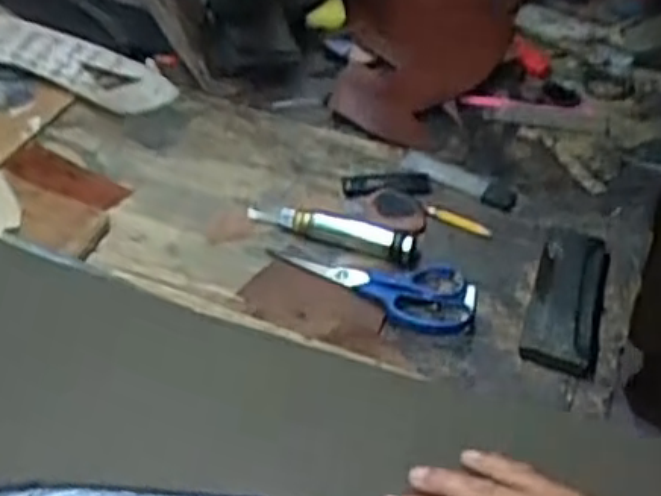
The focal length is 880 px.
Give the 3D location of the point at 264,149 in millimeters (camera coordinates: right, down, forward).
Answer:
(-62, -92, 823)

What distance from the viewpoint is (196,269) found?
2.369 feet

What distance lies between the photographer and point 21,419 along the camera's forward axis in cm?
78.1

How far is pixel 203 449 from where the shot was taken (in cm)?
75.0

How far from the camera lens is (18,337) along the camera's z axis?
74.6 centimetres

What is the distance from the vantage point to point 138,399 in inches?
29.00

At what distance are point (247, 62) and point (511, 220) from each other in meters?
0.31

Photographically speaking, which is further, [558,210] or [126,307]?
[558,210]

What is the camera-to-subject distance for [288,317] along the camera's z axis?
2.221 feet

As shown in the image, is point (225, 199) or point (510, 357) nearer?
point (510, 357)

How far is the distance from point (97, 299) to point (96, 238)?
0.06m

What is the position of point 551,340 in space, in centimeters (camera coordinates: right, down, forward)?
(16.7, 7.0, 65.8)

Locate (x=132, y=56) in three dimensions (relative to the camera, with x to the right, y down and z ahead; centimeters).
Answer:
(-20.3, -19.7, 90.9)

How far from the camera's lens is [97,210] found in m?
0.74

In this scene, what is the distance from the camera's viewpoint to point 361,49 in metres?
0.94

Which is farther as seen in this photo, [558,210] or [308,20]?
[308,20]

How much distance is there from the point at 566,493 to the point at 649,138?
0.50 meters

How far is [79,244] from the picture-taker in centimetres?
70.4

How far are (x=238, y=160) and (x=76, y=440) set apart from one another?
11.41 inches

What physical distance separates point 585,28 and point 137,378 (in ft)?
2.15

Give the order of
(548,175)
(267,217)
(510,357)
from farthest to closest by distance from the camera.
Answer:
(548,175), (267,217), (510,357)

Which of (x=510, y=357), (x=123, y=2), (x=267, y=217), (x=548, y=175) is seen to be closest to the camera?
(x=510, y=357)

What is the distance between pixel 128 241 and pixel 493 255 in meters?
0.31
